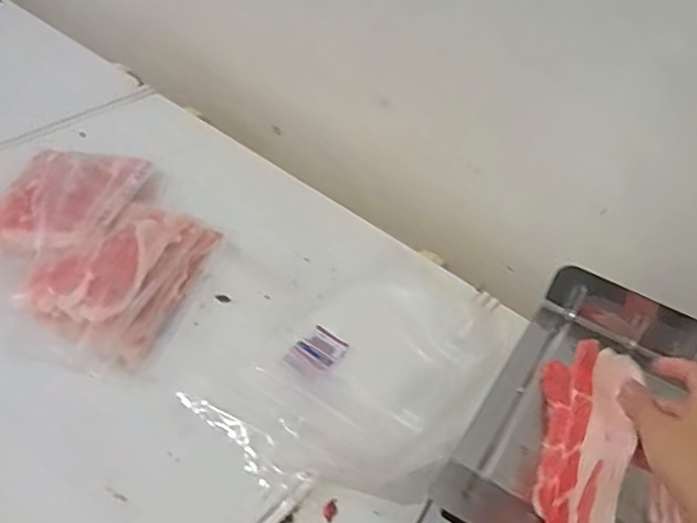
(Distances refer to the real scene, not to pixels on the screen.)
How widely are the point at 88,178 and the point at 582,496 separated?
75.1 cm

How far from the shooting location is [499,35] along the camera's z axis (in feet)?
2.805

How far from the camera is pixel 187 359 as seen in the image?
77.9 cm

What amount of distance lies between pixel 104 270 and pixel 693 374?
656 mm

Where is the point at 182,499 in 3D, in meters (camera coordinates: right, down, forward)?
(-0.170, 0.244, 0.661)

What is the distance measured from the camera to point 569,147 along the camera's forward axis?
0.860 meters

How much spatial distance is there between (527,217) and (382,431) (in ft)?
1.257

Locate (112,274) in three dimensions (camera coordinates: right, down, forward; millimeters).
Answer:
(-295, 16, 807)

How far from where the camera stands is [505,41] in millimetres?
855

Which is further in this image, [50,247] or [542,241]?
[542,241]

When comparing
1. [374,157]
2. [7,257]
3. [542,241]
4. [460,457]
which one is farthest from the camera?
[374,157]

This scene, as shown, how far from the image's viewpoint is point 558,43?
0.825m

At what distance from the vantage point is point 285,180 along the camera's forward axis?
1.056 meters

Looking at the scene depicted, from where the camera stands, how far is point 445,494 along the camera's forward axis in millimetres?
615

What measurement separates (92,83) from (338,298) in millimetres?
1323

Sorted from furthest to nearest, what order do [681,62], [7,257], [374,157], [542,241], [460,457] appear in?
[374,157], [542,241], [7,257], [681,62], [460,457]

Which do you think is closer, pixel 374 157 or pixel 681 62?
pixel 681 62

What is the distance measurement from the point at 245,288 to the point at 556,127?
0.471 meters

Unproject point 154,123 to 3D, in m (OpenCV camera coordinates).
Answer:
(-0.347, -0.246, 1.151)

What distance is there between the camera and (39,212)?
2.833 ft

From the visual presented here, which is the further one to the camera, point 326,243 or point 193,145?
point 193,145

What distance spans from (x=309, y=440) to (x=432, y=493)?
15.7 centimetres

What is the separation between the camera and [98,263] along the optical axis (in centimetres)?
81.6
